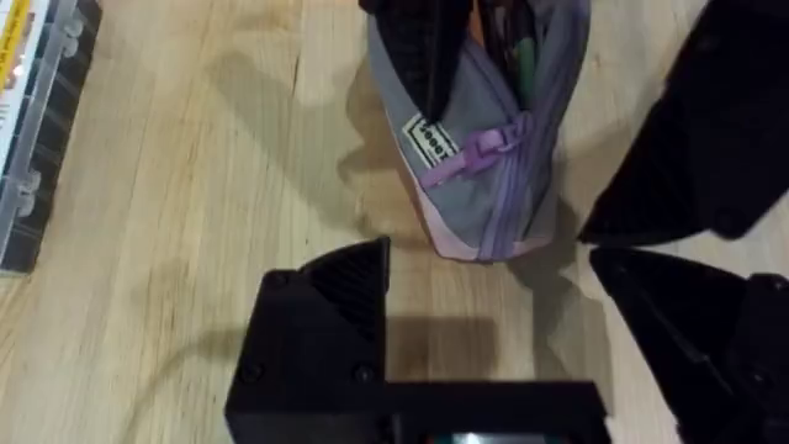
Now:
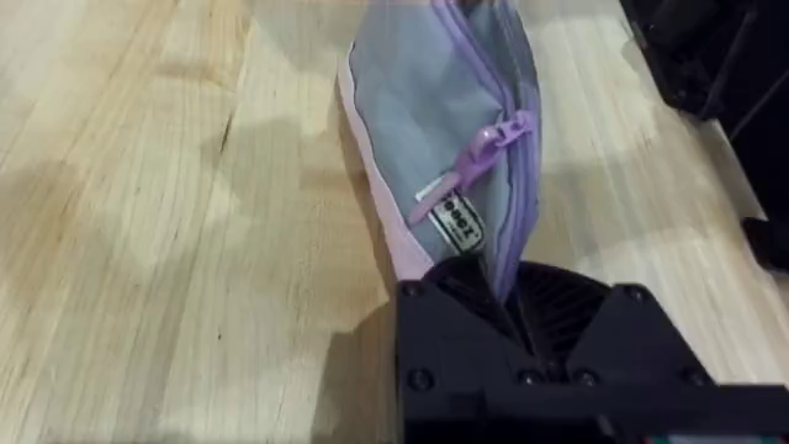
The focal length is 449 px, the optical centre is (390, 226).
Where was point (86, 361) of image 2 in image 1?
[222, 262]
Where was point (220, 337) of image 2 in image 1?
[308, 241]
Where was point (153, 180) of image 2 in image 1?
[246, 124]
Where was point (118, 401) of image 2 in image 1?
[246, 287]
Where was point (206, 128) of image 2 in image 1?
[279, 72]
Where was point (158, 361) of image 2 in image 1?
[267, 260]
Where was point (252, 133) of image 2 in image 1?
[316, 70]
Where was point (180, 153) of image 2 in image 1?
[262, 98]
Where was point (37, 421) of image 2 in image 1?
[200, 300]
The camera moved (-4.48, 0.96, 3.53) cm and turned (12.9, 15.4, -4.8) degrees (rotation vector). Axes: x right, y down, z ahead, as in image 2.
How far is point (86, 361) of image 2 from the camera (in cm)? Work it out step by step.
Same point in image 1: (222, 262)
Lens distortion: small
Without the rotation = (222, 262) rotated by (-12.9, -15.4, 4.8) degrees = (44, 359)
Shift in x = 44 - 86 = -42 px
Pixels from centre = 44 - 390 = -346 px
Depth = (focal length · move right - pixels from centre · move ahead) / shift = (449 · (-4.48) - (-346) · 3.53) / (-42) = (-2011.52 - (-1221.38)) / (-42) = -790.14 / (-42) = 18.8 cm
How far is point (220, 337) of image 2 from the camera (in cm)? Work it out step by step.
Same point in image 1: (308, 241)
Lens distortion: small
Without the rotation = (308, 241) rotated by (-12.9, -15.4, 4.8) degrees = (162, 338)
Shift in x = 162 - 220 = -58 px
Pixels from centre = 162 - 390 = -228 px
Depth = (focal length · move right - pixels from centre · move ahead) / shift = (449 · (-4.48) - (-228) · 3.53) / (-58) = (-2011.52 - (-804.84)) / (-58) = -1206.68 / (-58) = 20.8 cm
